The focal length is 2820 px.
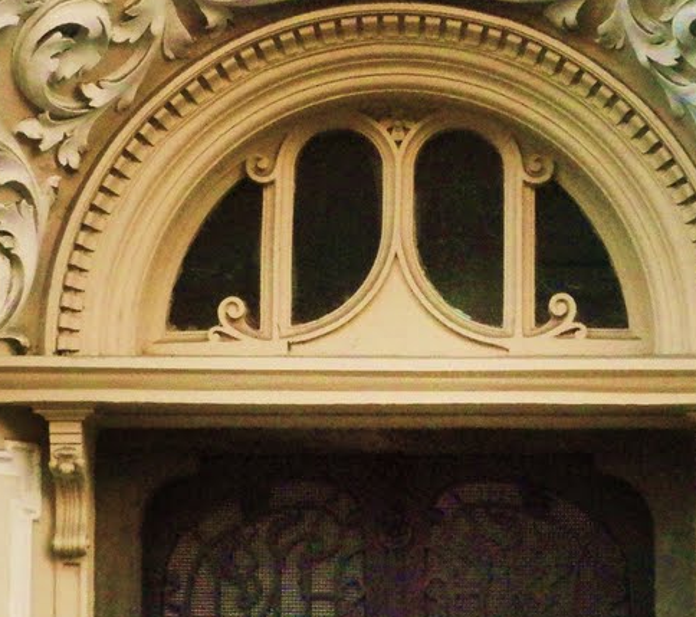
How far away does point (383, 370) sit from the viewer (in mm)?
11070

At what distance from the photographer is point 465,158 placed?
11.7m

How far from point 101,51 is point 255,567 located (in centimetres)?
226

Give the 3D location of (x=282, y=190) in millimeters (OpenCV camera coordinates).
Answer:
(-271, -488, 11653)

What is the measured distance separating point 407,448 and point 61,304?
1.56 metres

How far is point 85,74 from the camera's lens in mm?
11188

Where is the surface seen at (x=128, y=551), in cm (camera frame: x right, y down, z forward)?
(-91, 101, 1167)

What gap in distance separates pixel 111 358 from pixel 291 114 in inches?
51.4

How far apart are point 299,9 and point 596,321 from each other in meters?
1.76

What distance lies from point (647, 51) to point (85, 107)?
2.24m

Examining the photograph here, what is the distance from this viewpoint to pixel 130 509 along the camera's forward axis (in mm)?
11692

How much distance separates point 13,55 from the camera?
1104 cm

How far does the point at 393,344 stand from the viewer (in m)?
11.5

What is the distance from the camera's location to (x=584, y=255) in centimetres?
1163

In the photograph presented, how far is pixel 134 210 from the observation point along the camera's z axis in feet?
37.5

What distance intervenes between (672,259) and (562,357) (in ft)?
1.99

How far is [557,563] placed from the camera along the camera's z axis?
38.3ft

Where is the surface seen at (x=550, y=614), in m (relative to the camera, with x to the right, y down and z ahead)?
(0.84, 1.27, 11.63)
